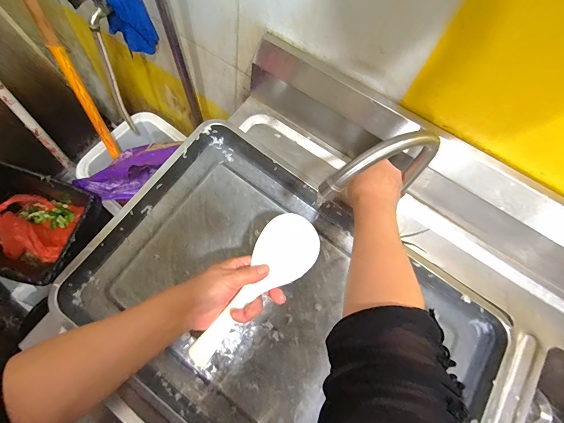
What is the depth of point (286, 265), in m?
0.396
